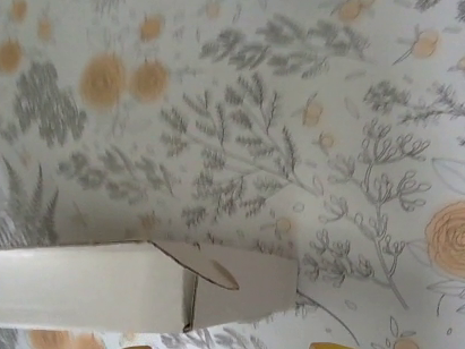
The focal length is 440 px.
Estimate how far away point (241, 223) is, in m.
0.275
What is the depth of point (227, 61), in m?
0.285
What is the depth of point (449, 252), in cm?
22.6
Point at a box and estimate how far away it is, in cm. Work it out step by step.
Position in the image: (151, 287)
Edges: (79, 246), (79, 326)
Span in pixels = 326 - 246 = 80 px
True span ~ 2.7 cm
Distance = focal length * true span / span in pixels = 440 * 2.7 / 80 = 14.8 cm
